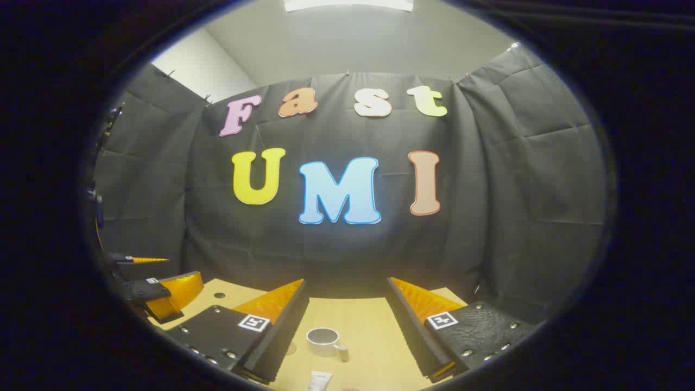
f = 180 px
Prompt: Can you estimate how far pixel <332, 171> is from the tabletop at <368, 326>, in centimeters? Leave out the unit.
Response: 64.9

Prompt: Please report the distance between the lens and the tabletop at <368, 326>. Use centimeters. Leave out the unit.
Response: 44.7

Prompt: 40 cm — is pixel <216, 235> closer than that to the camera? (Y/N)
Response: N

